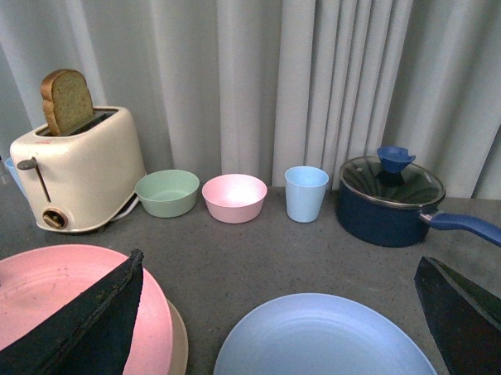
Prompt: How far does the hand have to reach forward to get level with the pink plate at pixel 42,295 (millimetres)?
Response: The pink plate at pixel 42,295: 189 millimetres.

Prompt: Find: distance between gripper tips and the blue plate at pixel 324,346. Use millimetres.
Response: 319 millimetres.

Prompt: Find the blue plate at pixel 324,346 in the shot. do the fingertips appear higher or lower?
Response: In the shot, the fingertips appear higher than the blue plate at pixel 324,346.

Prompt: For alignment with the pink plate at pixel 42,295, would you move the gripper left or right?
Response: The answer is left.

